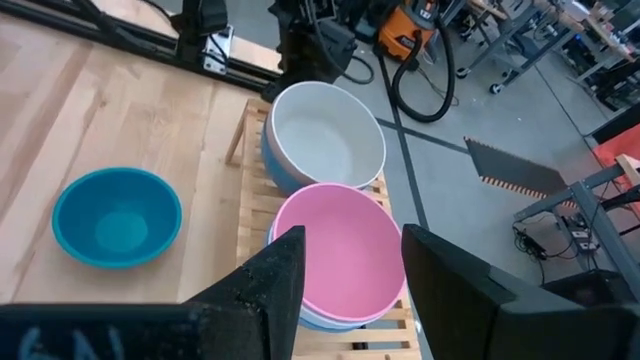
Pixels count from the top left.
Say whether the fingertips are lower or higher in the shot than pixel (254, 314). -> Higher.
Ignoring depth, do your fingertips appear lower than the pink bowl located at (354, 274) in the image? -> No.
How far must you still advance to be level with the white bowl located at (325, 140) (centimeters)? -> 39.5 centimetres.
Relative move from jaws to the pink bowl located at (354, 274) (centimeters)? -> 2.7 centimetres to the right, 17.0 centimetres down and 20.8 centimetres forward.
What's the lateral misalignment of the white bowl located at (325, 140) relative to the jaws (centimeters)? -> 0.5 centimetres to the left.
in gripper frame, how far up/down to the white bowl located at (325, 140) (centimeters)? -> 6.0 centimetres down.
